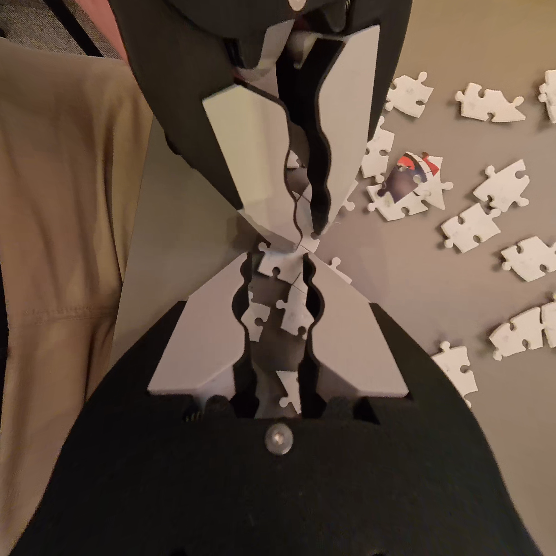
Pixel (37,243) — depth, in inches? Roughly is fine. 6 in
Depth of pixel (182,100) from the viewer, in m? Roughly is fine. 0.07 m
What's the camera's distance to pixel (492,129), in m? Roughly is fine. 0.16 m
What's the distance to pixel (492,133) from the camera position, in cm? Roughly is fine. 16 cm
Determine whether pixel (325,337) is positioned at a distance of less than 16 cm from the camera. yes
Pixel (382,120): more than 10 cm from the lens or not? yes
